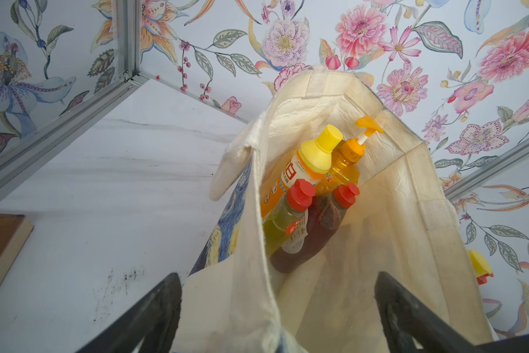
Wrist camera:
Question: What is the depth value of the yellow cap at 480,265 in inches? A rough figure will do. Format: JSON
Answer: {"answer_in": 9}

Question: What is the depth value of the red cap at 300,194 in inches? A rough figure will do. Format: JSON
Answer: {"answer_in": 8}

